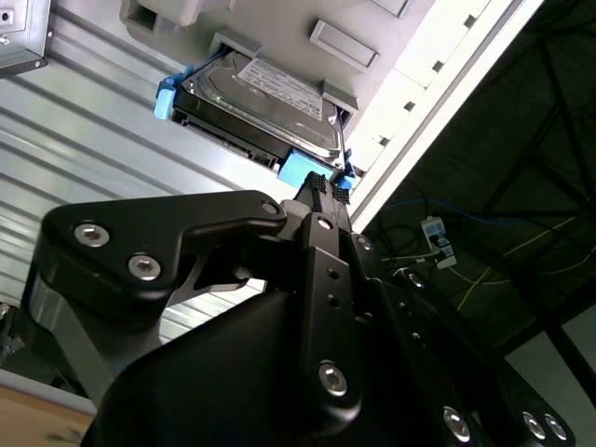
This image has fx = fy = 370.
1. How long do you think the grey moulded holder at (372,56) is (mm)? Number only.
55
2. What distance is the disk at (266,98) from the camera at (mm)? Number only.
227
